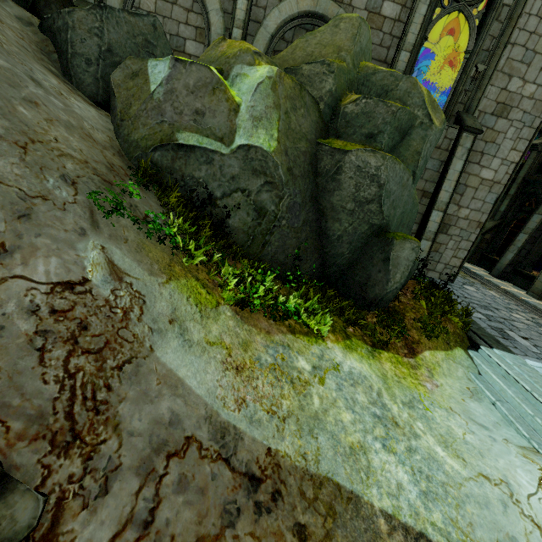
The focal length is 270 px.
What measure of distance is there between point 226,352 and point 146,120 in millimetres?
5262

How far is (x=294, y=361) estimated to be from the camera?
193 inches

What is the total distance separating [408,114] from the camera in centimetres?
724

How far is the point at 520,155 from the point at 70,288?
49.9 ft

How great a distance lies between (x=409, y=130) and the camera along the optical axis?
7863 millimetres

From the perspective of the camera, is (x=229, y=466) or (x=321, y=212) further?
(x=321, y=212)

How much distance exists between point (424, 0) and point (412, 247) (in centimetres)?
826

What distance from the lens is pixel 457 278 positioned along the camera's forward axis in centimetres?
1399

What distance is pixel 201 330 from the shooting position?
4.15 meters

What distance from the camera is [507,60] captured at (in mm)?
9625

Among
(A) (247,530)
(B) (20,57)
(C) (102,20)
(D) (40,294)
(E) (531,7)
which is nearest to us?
(A) (247,530)

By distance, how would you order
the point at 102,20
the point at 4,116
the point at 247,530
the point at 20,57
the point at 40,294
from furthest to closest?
the point at 102,20
the point at 20,57
the point at 4,116
the point at 40,294
the point at 247,530

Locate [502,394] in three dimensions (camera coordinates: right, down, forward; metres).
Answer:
(5.30, 2.82, 6.20)

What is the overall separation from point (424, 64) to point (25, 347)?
19924 millimetres

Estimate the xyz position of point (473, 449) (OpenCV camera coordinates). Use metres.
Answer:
(3.69, 3.24, 4.93)

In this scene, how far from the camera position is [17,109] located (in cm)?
409

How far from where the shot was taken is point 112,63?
6977 millimetres

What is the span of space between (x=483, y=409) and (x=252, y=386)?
5.36 metres

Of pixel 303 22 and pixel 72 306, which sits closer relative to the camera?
pixel 72 306

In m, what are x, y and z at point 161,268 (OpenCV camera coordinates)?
(-1.79, -0.03, 4.41)

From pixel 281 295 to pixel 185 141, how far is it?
3960mm

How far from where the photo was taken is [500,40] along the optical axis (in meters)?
9.43

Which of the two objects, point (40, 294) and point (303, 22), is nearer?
point (40, 294)
